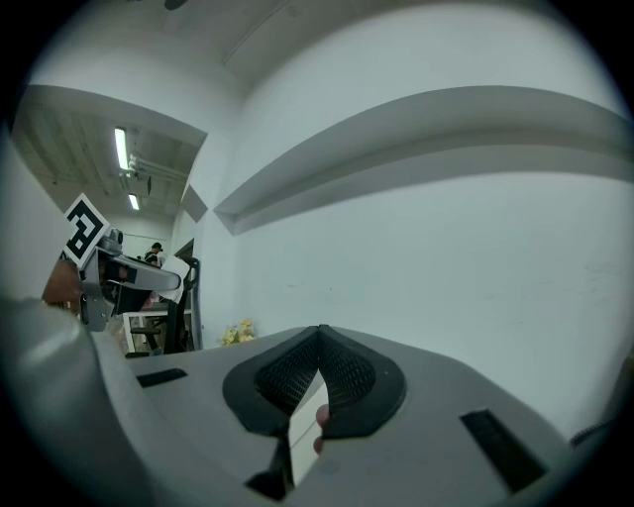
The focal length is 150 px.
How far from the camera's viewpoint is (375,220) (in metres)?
0.40

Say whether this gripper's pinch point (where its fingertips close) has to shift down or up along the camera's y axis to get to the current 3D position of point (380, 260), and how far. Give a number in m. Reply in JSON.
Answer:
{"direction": "up", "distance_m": 0.035}

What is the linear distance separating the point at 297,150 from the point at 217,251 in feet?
2.51

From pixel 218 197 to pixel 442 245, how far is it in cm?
105.9

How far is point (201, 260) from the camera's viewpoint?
756mm

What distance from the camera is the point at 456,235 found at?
28.1 cm

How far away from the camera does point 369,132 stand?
340 mm

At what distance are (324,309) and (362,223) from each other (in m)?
0.29

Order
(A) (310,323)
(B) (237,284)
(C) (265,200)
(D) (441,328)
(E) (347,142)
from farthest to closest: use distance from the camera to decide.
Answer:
(B) (237,284) → (C) (265,200) → (A) (310,323) → (E) (347,142) → (D) (441,328)

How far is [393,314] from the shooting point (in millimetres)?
348

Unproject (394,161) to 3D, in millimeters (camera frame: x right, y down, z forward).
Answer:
(231, -280, 382)

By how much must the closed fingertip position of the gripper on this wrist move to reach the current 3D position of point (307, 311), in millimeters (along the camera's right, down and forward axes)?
(-31, 147, 398)

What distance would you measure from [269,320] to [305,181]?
0.62m

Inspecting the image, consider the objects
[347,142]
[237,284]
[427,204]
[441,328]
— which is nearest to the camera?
[441,328]

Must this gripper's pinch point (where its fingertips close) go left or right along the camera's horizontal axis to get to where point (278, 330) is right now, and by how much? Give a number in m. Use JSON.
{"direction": "left", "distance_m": 0.158}

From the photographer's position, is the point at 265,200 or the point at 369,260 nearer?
the point at 369,260

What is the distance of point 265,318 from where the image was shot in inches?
24.93

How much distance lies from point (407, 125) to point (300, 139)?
0.31m

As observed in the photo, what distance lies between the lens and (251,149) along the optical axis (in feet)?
1.95

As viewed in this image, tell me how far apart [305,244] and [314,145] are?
33.3 centimetres

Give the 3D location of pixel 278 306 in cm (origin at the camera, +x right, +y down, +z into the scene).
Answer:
(-16.3, 21.6, 59.1)

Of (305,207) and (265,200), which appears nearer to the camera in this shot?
(305,207)

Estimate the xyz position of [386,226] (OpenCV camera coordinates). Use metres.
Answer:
(0.187, -0.077, 0.385)

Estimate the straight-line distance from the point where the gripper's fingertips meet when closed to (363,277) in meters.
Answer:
0.33

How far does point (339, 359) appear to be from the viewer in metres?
0.08

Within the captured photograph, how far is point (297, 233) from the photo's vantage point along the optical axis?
0.57 meters

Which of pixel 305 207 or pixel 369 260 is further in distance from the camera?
pixel 305 207
